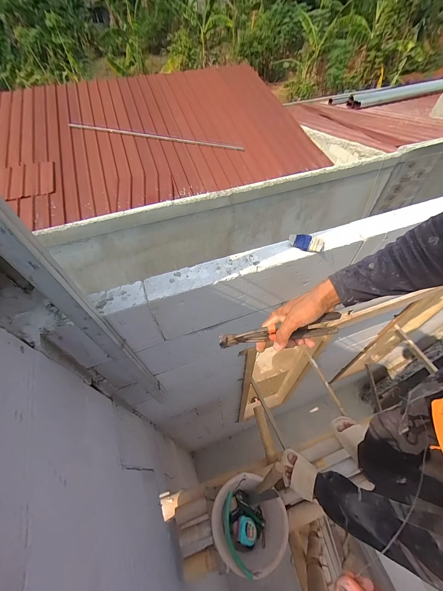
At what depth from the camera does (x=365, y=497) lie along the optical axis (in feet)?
1.672

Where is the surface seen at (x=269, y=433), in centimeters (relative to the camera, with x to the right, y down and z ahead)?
(23.5, 68.3, 119.9)

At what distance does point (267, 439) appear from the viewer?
118.5cm

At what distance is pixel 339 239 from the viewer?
66.9 cm

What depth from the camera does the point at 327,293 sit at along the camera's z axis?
398 mm

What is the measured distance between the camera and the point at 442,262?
0.334 meters

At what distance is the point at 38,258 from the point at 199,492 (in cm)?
118.0

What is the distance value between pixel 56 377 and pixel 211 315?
39.3 cm

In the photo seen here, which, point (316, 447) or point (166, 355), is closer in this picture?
point (166, 355)

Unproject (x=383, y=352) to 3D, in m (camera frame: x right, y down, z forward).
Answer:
(1.465, 0.517, 2.187)

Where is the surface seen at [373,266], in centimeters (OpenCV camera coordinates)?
(23.5, -4.5, 37.5)

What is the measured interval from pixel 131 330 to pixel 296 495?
986 millimetres

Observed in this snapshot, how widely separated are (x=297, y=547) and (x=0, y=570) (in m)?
1.109

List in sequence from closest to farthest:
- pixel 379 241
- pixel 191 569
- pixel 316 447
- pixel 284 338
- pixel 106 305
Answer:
pixel 284 338 < pixel 106 305 < pixel 379 241 < pixel 191 569 < pixel 316 447

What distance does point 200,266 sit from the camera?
615mm

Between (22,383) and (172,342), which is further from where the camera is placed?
(172,342)

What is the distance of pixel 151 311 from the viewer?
1.911 feet

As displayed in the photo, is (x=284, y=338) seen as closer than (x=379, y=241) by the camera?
Yes

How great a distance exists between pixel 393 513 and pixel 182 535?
854 mm

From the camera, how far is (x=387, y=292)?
1.274 ft

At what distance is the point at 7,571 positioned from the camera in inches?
11.11

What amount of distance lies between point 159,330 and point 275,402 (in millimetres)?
1897

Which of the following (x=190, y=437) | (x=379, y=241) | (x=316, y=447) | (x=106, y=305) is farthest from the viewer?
(x=190, y=437)
